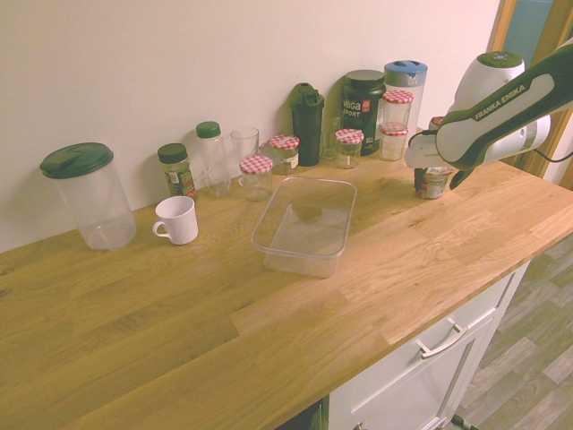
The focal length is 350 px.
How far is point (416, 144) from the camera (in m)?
0.733
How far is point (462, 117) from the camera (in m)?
0.546
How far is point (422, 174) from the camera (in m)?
0.812
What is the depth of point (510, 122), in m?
0.476
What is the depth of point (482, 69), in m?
0.587
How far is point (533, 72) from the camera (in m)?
0.434
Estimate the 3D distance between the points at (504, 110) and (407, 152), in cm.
28.9
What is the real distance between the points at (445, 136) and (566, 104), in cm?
17.1
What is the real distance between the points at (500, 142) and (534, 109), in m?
0.110
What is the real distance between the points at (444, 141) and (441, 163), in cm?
20.8
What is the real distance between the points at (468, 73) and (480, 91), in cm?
4.0
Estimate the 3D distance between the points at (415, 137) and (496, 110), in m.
0.240
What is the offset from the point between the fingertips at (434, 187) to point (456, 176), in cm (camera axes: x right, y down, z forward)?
3.9, -2.3, -2.8
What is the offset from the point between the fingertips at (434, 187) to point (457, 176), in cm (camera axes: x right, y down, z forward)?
3.9, -2.5, -3.7
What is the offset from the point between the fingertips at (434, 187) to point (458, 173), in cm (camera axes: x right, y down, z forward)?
3.9, -3.0, -4.2
